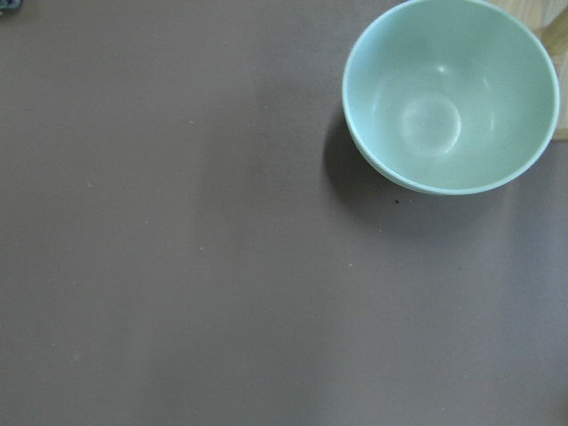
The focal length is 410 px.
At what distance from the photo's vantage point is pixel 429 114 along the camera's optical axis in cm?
30.8

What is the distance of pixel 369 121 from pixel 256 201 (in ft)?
0.334

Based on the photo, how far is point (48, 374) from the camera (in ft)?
0.971

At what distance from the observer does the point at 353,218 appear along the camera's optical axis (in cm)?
30.4

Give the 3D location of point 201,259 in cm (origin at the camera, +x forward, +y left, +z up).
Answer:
(30.4, 6.2, -3.6)

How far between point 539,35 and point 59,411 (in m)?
0.453

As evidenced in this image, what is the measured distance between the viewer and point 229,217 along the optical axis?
0.308m

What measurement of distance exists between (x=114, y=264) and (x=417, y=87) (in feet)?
0.865

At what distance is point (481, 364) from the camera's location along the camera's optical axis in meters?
0.284

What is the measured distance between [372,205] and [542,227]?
123 millimetres

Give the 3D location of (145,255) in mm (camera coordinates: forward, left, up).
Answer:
(307, 104, -32)

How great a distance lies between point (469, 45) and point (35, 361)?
38.6 centimetres

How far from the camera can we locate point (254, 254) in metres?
0.303

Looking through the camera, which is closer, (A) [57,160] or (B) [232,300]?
(B) [232,300]

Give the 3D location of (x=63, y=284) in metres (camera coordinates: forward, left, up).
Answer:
(0.306, 0.165, -0.054)

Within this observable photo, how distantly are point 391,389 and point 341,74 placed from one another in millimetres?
236

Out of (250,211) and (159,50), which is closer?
(250,211)

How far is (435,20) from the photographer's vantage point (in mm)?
282

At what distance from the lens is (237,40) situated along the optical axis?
1.085 feet

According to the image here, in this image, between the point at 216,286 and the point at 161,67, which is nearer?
the point at 216,286

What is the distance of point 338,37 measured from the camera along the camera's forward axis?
327 mm
